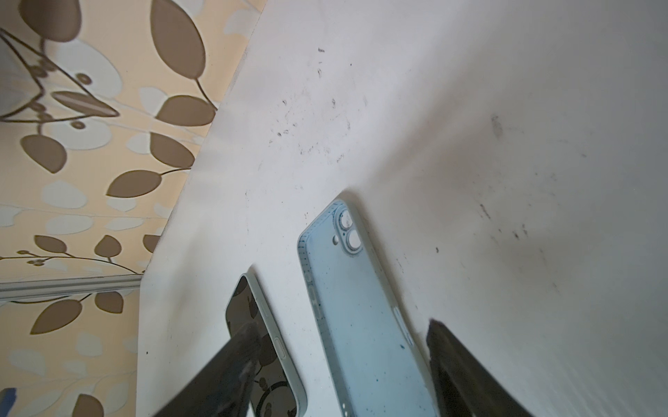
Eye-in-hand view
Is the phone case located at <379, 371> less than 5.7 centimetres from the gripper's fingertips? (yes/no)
No

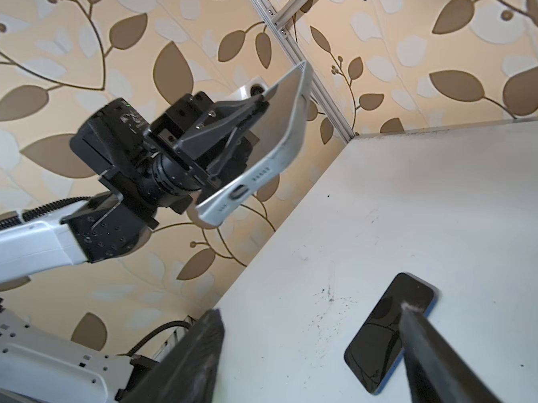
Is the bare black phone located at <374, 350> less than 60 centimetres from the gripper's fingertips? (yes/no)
Yes

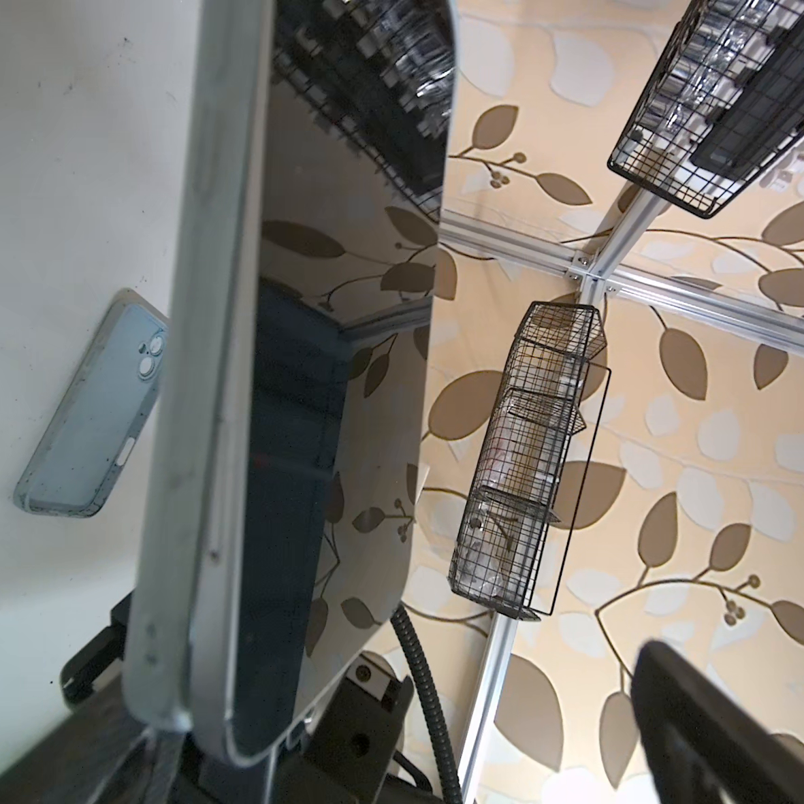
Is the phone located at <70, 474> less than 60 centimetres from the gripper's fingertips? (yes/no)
Yes

